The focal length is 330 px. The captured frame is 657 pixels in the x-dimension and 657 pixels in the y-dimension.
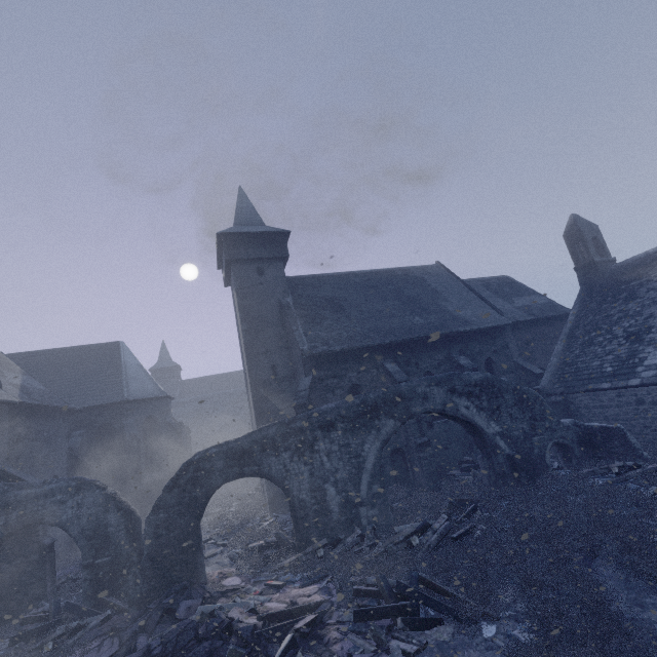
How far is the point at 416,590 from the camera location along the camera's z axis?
6992 millimetres

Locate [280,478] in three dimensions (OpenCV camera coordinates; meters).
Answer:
(-1.56, 4.91, 10.73)

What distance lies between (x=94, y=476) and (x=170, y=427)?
4.69 meters

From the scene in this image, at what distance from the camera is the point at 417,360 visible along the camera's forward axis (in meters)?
17.9

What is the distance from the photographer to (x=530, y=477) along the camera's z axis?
1261 cm

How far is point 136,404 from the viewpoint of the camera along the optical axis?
69.1 ft

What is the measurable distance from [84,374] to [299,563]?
1968cm

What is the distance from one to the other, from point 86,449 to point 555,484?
78.6 feet

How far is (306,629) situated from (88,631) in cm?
613

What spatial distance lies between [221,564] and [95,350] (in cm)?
1848

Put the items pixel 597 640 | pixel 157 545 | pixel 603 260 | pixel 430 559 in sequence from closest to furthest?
pixel 597 640 < pixel 430 559 < pixel 157 545 < pixel 603 260

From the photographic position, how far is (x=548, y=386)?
17.6 m

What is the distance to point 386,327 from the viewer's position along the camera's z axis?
60.4 feet

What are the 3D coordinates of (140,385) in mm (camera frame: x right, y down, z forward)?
(-12741, 3854, 22219)

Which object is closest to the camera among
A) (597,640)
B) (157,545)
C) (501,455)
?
(597,640)

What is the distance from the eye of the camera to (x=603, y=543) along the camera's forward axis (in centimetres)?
730

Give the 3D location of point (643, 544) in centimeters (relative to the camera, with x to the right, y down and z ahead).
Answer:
(671, 461, 701)

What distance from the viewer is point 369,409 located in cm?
1200

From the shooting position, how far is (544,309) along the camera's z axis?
22.5 metres

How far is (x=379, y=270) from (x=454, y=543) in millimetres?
17874

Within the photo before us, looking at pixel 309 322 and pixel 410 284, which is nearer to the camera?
pixel 309 322

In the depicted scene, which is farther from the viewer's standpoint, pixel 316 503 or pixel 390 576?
pixel 316 503

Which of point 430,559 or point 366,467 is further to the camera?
point 366,467
